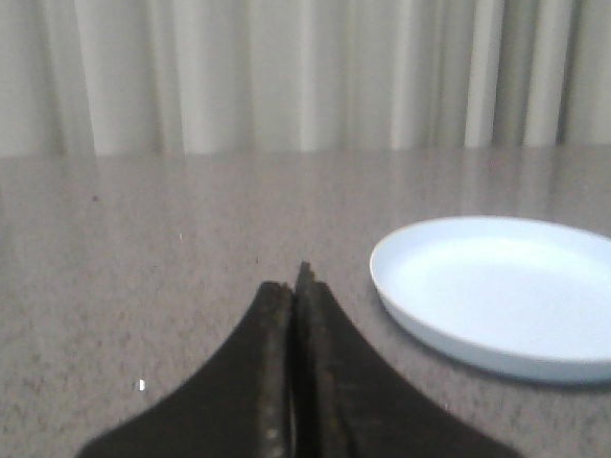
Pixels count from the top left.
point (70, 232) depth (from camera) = 0.473 m
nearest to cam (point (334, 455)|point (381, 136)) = point (334, 455)
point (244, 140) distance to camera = 0.759 m
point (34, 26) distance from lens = 0.700 m
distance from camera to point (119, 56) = 0.707 m
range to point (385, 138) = 0.765 m
